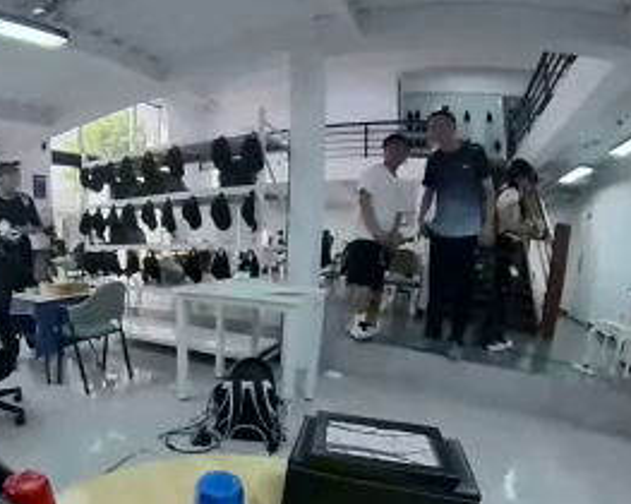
Query: distance camera the spot at pixel (x=111, y=166)
I need it in meters. Roughly is fine.
Result: Estimated at 3.1 metres.
Query: distance camera the black box at (x=380, y=486)
I need it in meters. Roughly is fine.
Result: Estimated at 0.3 metres.
Query: distance camera the spot at pixel (x=344, y=366)
I need it in meters. Roughly is fine.
Result: Estimated at 3.1 metres.
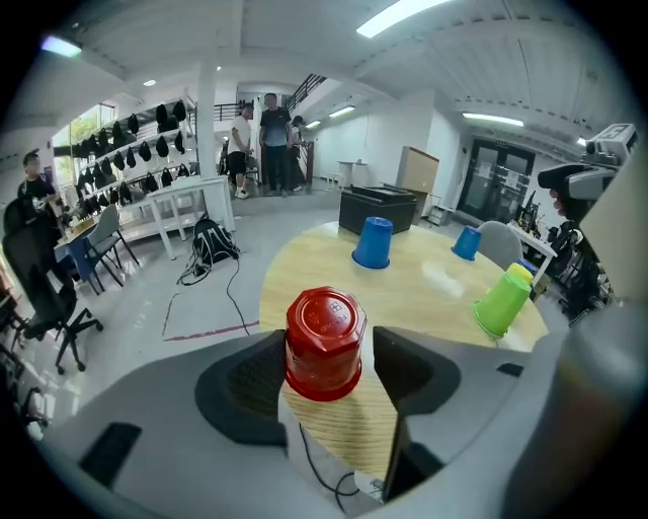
Query: distance camera the spot at pixel (x=350, y=135)
I need it in meters. Roughly is fine.
Result: Estimated at 3.8 metres.
Query: distance camera the spot at pixel (x=378, y=313)
I need it in meters. Roughly is fine.
Result: Estimated at 0.2 metres.
Query: distance camera the spot at pixel (x=345, y=230)
I need it in meters. Roughly is fine.
Result: Estimated at 0.4 metres.
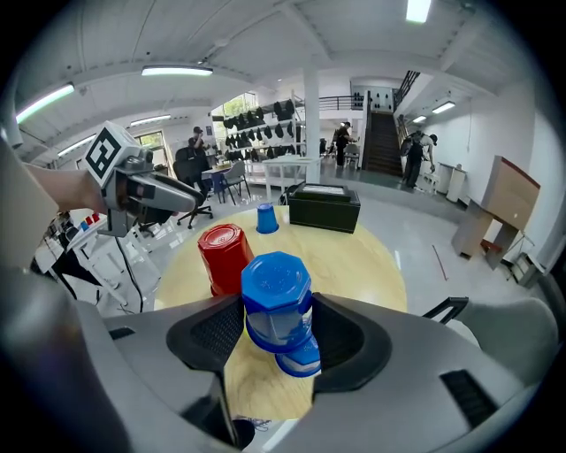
Query: distance camera the spot at pixel (x=287, y=159)
I need it in meters. Roughly is fine.
Result: Estimated at 2.0 metres.
Query: distance camera the spot at pixel (x=263, y=212)
I need it in meters. Roughly is fine.
Result: Estimated at 0.4 metres.
Query: distance camera the spot at pixel (x=324, y=256)
I need it in meters. Roughly is fine.
Result: Estimated at 0.3 metres.
